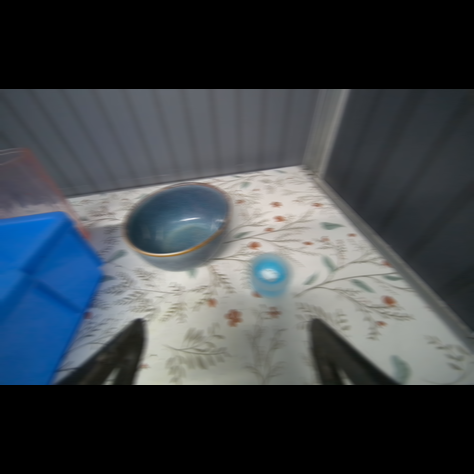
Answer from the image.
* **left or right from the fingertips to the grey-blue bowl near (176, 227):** left
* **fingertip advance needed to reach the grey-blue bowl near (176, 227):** 7.8 inches
